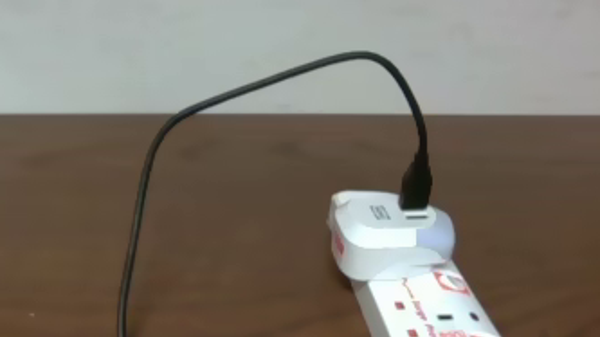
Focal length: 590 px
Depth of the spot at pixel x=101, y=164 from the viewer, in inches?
Approx. 19.5 in
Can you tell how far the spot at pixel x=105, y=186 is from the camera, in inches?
Approx. 18.3 in
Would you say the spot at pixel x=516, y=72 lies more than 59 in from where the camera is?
Nope
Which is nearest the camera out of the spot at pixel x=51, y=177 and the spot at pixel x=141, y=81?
The spot at pixel x=51, y=177
